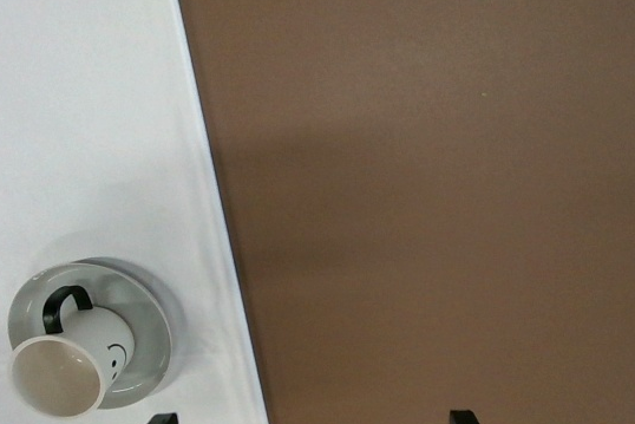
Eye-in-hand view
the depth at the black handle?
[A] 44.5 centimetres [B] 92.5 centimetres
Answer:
[A]
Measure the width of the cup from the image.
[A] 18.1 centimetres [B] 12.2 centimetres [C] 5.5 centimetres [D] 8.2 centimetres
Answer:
[D]
